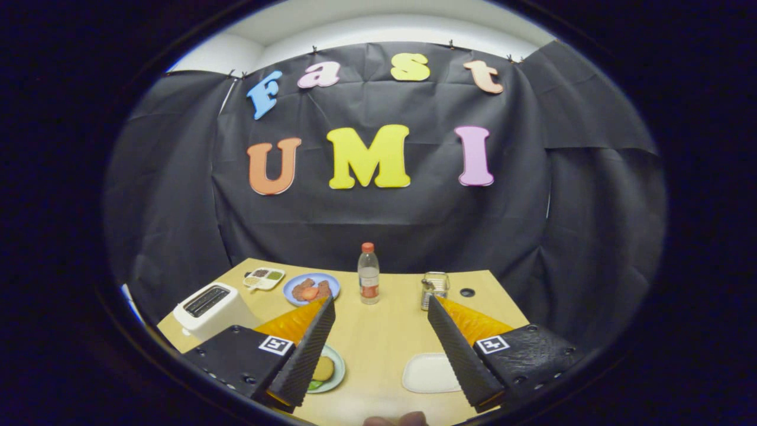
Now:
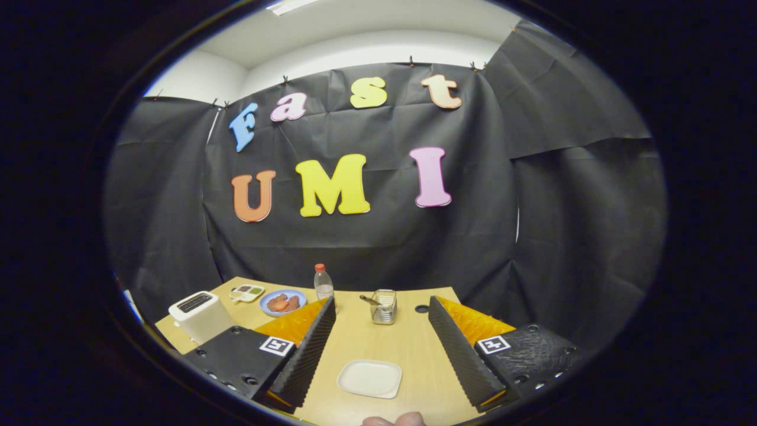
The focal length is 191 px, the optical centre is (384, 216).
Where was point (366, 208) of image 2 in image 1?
[406, 182]
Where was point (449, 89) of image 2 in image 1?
[491, 75]
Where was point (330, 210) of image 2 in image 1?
[364, 183]
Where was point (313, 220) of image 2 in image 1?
[343, 193]
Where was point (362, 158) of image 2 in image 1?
[404, 129]
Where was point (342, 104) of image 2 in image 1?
[381, 75]
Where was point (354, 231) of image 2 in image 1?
[391, 207]
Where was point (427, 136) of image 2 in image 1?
[471, 116]
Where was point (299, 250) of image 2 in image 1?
[326, 226]
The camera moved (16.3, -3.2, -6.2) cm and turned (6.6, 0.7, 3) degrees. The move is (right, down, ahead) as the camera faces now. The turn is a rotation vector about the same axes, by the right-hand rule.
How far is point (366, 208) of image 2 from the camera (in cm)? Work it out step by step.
Same point in image 1: (406, 182)
Lens distortion: small
Without the rotation = (406, 182) rotated by (-6.6, -0.7, -3) degrees = (402, 203)
Shift in x = 402 - 366 = 36 px
Pixels from centre = 402 - 384 = 18 px
Depth = (focal length × move right - pixels from centre × move ahead) / shift = (191 × 16.3 - 18 × (-6.2)) / 36 = (3113.3 - (-111.6)) / 36 = 3224.9 / 36 = 89.6 cm
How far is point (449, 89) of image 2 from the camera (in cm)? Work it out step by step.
Same point in image 1: (491, 75)
Lens distortion: too large to triangulate
Depth by eye ≈ 76.9 cm
